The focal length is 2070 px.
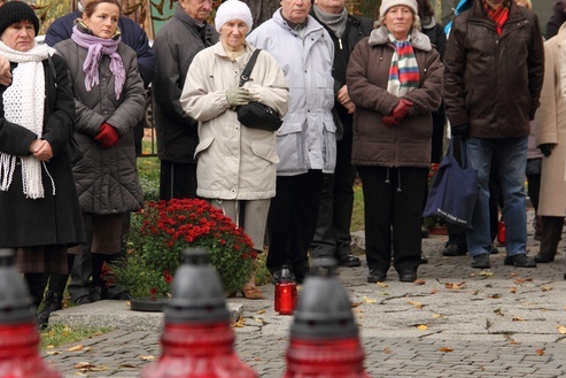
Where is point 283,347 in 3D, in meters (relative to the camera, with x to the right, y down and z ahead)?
(0.00, 0.89, 11.68)

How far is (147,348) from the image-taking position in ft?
38.6

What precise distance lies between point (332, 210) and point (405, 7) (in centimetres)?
214

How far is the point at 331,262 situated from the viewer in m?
3.58

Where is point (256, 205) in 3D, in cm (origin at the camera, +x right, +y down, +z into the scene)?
(-19, 11, 1476)

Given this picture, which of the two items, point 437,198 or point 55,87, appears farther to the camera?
point 437,198

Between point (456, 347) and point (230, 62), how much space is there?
12.2 feet

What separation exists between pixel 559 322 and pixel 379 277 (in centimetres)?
312

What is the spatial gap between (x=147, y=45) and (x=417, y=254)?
267cm

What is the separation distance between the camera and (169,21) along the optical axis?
51.9ft

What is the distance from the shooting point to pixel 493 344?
1189cm

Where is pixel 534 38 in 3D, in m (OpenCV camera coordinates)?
(2.01, -1.20, 16.60)

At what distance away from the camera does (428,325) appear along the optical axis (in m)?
12.9

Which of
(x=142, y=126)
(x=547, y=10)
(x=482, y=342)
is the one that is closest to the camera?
(x=482, y=342)

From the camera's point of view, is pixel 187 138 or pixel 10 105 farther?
pixel 187 138

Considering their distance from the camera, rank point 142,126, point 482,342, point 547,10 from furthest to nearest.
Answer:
point 547,10, point 142,126, point 482,342

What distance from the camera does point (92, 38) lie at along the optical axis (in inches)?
540

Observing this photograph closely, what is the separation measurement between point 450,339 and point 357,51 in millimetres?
4227

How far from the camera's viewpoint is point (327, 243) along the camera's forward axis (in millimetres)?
17261

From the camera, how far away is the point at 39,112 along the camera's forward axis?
1250 centimetres

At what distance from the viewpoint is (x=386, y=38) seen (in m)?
15.8

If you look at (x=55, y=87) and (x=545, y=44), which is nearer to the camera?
(x=55, y=87)

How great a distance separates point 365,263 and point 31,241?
5735mm
